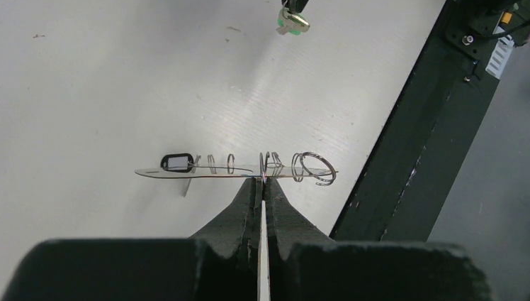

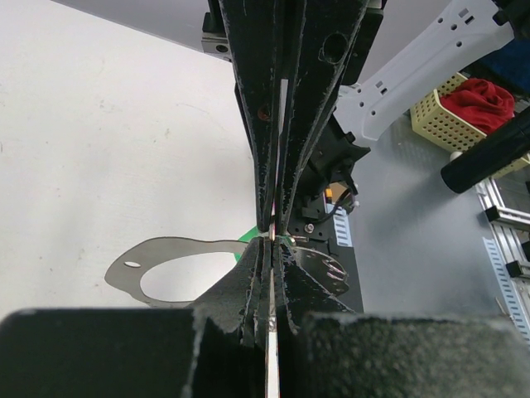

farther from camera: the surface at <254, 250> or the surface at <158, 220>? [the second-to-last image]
That's the surface at <158, 220>.

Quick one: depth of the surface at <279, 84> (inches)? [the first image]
It's about 15.2 in away.

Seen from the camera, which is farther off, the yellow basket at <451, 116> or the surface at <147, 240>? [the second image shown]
The yellow basket at <451, 116> is further away.

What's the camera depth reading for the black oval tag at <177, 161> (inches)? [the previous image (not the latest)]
About 14.3 in from the camera.

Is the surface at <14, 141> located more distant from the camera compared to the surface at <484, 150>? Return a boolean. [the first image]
False

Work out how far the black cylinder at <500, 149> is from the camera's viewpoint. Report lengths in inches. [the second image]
Maybe 26.1 in.

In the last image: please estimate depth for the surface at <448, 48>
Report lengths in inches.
Roughly 14.5 in from the viewpoint.

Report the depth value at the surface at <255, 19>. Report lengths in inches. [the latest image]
That's 4.6 in.

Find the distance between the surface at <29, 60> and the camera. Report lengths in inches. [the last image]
I'd say 19.5 in.

